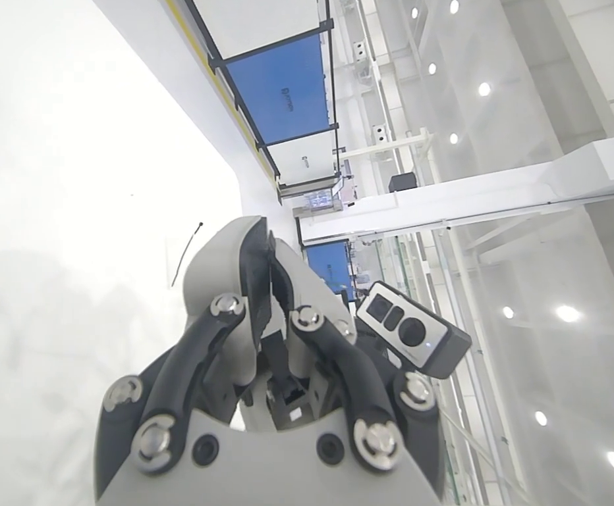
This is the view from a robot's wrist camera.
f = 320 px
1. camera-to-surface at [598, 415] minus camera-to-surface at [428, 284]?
-2.10 meters.
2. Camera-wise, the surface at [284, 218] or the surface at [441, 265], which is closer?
The surface at [284, 218].
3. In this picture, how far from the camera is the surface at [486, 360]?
4.63 meters.
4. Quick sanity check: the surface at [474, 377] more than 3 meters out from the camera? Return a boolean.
True
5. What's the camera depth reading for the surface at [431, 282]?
5.30 meters.
